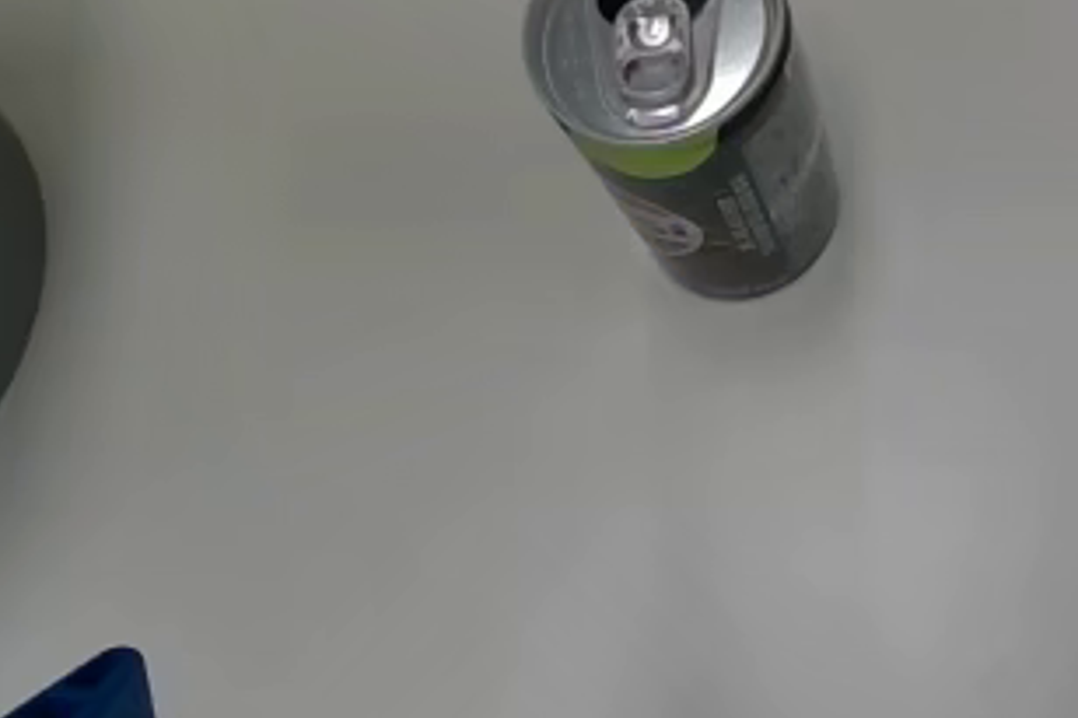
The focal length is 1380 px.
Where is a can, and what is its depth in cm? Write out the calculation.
Location: (684, 68)
Endpoints: (590, 156), (800, 51)
Span in the image = √((800 − 590)² + (156 − 51)²) = 235 px
True span ≈ 4.6 cm
Distance from the camera = focal length × true span ÷ span in the image = 1380 × 4.6 ÷ 235 = 27.0 cm
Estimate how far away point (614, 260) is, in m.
0.369
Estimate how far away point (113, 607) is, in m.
0.369
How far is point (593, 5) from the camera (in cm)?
27.4
